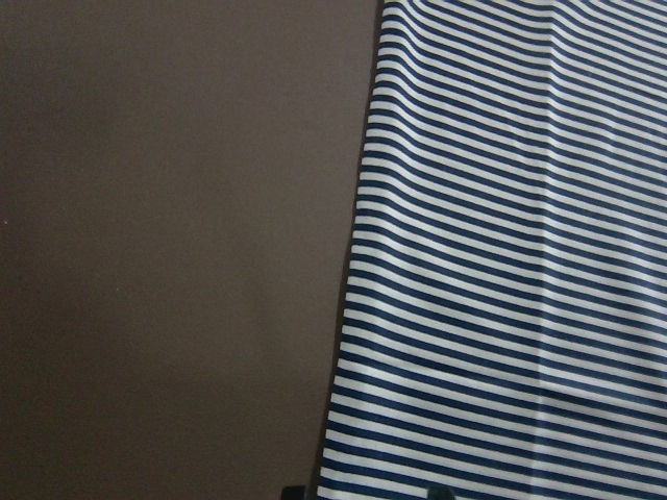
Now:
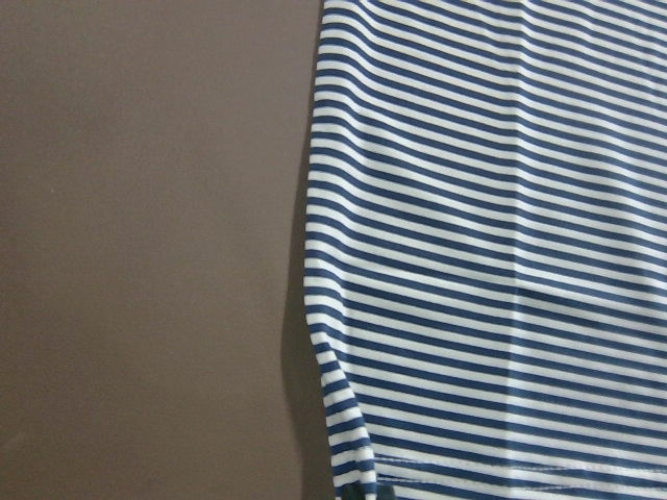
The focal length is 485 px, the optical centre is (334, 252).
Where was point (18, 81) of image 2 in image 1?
[91, 188]
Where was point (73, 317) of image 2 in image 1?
[131, 411]
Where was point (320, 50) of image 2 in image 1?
[364, 161]
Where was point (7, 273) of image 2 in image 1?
[74, 368]
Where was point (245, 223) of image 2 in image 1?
[291, 323]
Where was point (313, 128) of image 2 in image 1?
[355, 234]
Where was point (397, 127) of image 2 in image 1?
[432, 232]
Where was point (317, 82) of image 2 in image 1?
[360, 191]
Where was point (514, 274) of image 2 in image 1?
[538, 375]
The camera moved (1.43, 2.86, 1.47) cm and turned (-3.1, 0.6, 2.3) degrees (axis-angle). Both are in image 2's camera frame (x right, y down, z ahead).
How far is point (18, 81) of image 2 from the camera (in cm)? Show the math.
Same point in image 1: (91, 188)
Lens distortion: small
With the camera's turn undone = (91, 188) rotated by (3.1, -0.6, -2.3) degrees = (80, 171)
Shift in y = 171 - 81 = 90 px
Pixels from centre = 171 - 252 = -81 px
Depth = (focal length * move down - pixels from centre * move ahead) / shift = (485 * 2.86 - (-81) * 1.47) / 90 = (1387.1 - (-119.07)) / 90 = 1506.17 / 90 = 16.7 cm
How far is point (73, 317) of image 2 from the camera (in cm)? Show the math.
Same point in image 1: (131, 411)
Lens distortion: small
With the camera's turn undone = (131, 411) rotated by (3.1, -0.6, -2.3) degrees = (134, 391)
Shift in y = 391 - 317 = 74 px
Pixels from centre = 391 - 252 = 139 px
Depth = (focal length * move down - pixels from centre * move ahead) / shift = (485 * 2.86 - 139 * 1.47) / 74 = (1387.1 - 204.33) / 74 = 1182.77 / 74 = 16.0 cm
